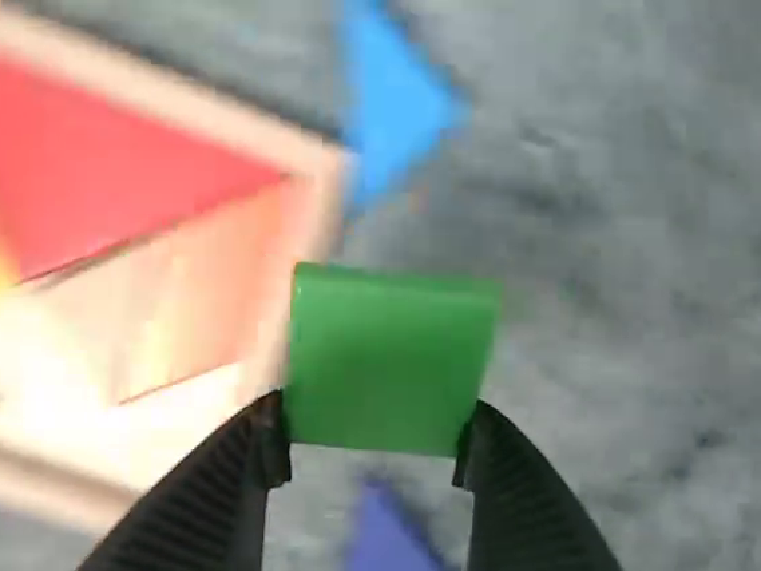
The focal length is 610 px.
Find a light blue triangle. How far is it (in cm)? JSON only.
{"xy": [392, 100], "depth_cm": 13.3}
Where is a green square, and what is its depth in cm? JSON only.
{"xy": [385, 359], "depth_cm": 11.6}
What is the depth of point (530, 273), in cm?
15.4
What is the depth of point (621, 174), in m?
0.14
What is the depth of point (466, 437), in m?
0.12
